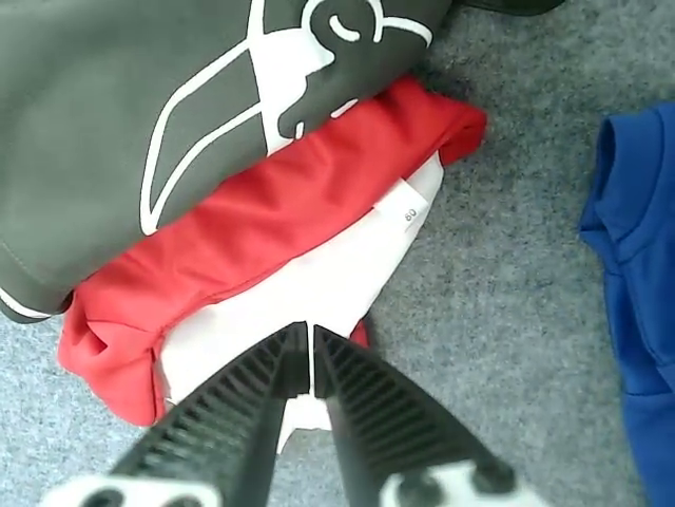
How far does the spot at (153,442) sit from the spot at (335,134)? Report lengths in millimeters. around 120 millimeters
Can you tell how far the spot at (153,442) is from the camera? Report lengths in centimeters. around 8.3 centimeters
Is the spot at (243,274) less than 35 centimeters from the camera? yes
